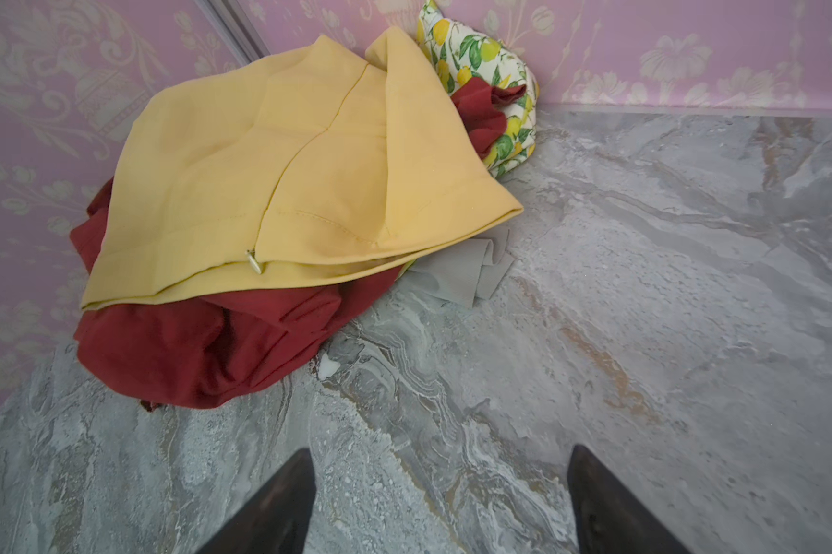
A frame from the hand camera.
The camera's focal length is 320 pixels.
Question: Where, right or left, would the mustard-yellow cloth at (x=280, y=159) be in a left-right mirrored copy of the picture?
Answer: right

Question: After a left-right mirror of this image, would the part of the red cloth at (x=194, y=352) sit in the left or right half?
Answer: right

